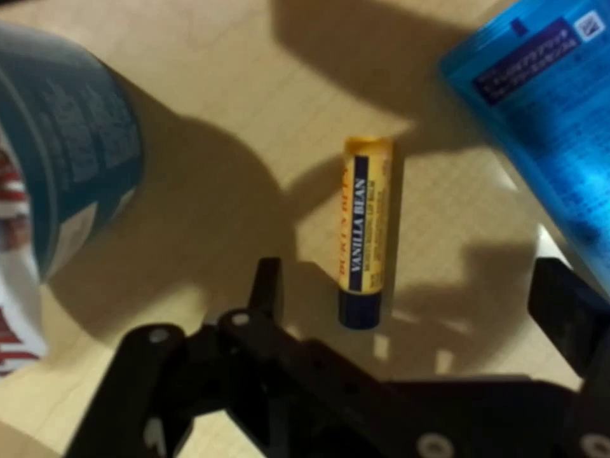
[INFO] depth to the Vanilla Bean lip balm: 15.3cm
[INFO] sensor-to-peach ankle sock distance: not in view
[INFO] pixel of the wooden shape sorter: wooden shape sorter not found
